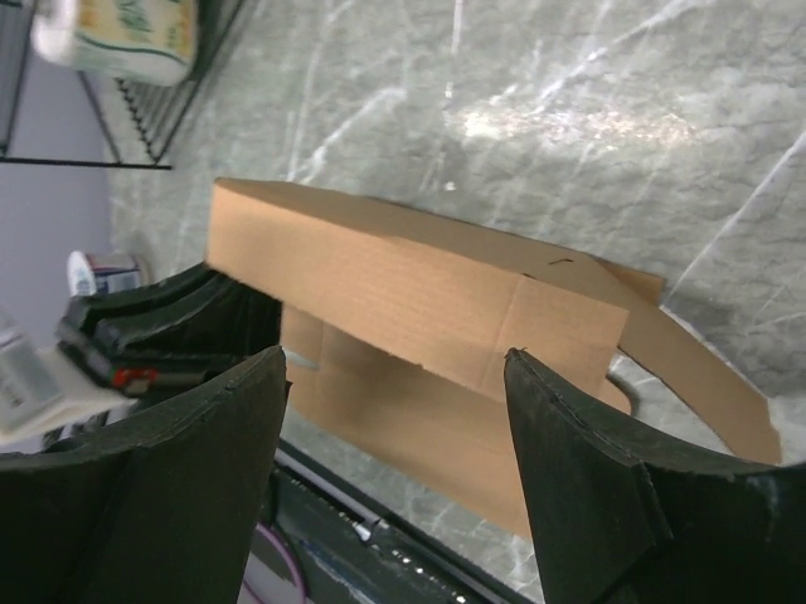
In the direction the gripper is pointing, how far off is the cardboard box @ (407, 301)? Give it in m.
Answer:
About 0.045 metres along the axis.
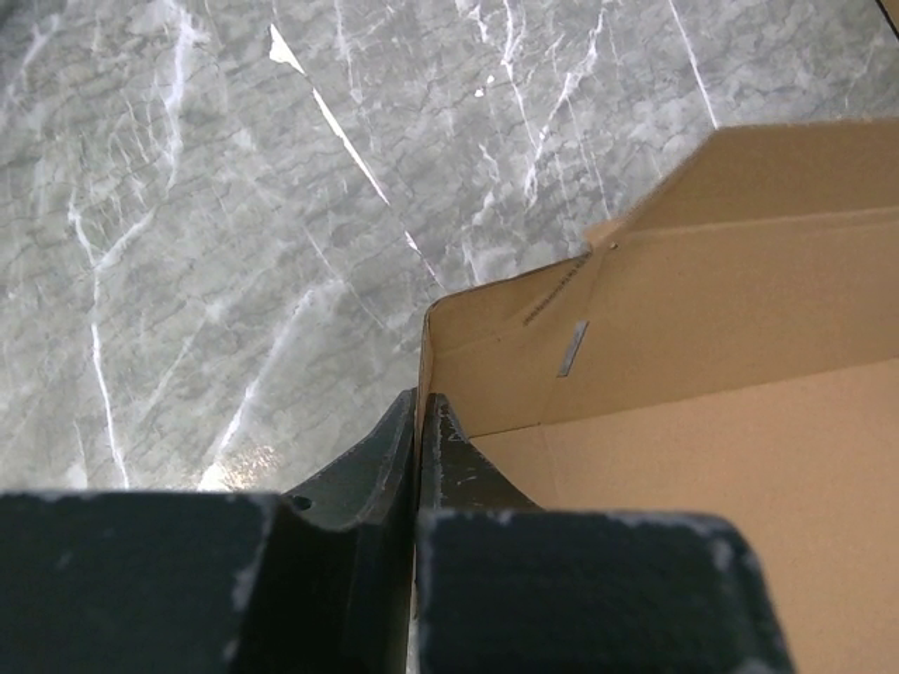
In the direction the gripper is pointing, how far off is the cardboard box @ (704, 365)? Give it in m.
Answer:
About 0.048 metres along the axis.
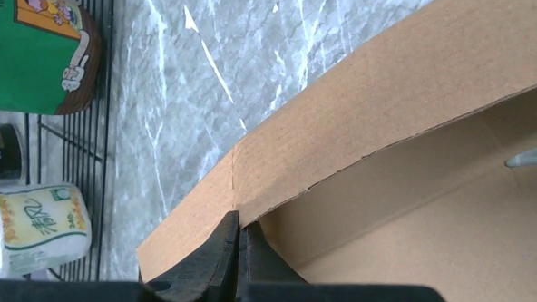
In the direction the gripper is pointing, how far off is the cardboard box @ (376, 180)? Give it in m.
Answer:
About 0.052 metres along the axis.
